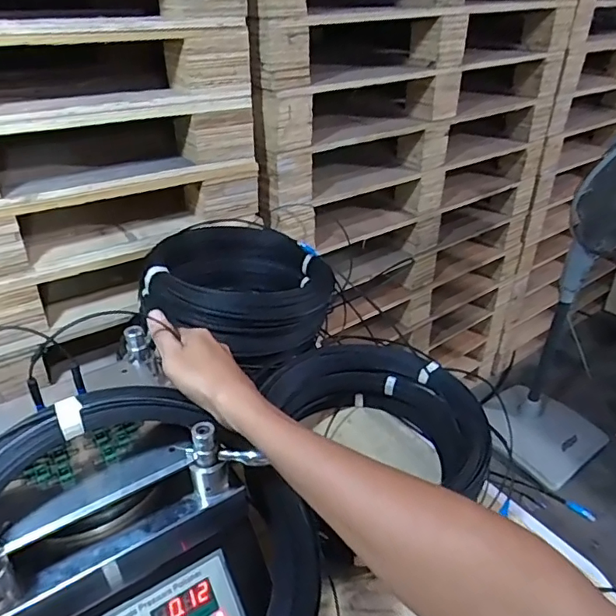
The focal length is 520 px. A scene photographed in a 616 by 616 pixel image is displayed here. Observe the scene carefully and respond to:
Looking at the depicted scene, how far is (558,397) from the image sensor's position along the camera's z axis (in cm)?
190.4

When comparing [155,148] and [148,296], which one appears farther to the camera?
[155,148]

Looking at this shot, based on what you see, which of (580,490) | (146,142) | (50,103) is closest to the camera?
(50,103)

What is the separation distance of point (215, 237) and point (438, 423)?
1.741 ft

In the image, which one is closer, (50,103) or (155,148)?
(50,103)

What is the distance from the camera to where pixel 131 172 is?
0.935m

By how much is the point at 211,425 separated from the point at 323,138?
1.098 meters

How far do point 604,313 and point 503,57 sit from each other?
1.537 metres

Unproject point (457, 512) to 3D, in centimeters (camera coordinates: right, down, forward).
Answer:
(9.0, 12.2, 31.0)

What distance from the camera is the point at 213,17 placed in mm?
862

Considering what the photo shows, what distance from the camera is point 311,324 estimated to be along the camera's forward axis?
2.754ft

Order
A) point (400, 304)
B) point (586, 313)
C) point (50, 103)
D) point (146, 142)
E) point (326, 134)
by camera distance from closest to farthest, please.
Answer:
point (50, 103) → point (146, 142) → point (326, 134) → point (400, 304) → point (586, 313)

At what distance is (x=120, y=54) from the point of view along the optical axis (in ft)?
3.798

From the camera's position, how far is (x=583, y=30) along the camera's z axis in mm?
1389

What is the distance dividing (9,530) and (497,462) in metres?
1.720

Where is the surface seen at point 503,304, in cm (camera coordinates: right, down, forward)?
(72.8, -1.3, 192.9)

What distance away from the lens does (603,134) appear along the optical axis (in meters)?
1.776

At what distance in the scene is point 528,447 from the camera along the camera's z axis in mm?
1808

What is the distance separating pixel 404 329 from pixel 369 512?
1274mm

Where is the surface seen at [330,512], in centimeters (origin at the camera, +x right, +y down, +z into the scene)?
(1.5, 13.6, 34.6)

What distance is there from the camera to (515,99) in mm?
1396

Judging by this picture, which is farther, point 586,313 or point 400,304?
point 586,313
